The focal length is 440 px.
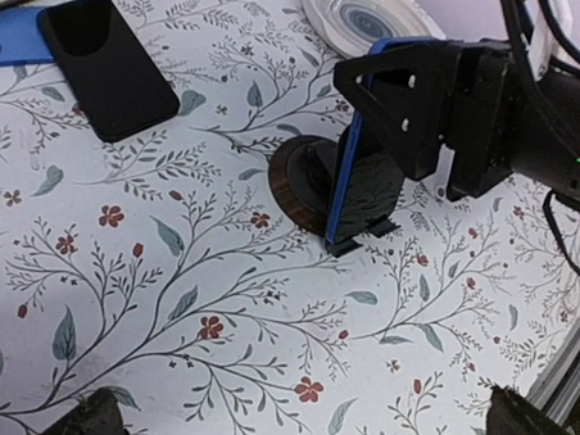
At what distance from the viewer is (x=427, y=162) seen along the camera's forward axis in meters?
0.196

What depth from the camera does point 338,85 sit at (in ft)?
0.772

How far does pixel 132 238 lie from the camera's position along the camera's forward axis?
0.269 m

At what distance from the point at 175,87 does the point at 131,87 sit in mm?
42

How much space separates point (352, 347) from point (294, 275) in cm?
6.4

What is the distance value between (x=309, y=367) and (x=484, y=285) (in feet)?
0.641

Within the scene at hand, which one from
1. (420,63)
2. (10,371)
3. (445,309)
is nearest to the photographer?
(420,63)

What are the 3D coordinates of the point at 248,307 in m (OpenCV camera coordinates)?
(-0.027, 0.058, 0.277)

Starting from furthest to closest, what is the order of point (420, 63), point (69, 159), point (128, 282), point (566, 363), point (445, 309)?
point (566, 363), point (445, 309), point (69, 159), point (128, 282), point (420, 63)

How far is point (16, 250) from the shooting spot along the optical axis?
23.2 centimetres

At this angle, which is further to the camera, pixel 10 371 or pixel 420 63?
pixel 10 371

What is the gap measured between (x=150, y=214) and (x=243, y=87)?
5.98 inches

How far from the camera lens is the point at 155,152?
0.305 metres

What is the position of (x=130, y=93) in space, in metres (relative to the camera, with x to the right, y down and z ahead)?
(-0.122, -0.093, 0.308)

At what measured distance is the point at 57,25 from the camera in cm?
30.3

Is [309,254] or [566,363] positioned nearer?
[309,254]

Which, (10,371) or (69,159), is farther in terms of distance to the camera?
(69,159)

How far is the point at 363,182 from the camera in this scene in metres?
0.288

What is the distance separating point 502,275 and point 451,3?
468 millimetres

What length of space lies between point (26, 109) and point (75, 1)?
0.116m

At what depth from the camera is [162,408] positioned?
22.6 cm

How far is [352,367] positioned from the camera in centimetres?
28.4

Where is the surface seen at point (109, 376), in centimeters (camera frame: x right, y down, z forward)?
(-10.2, 9.0, 22.3)
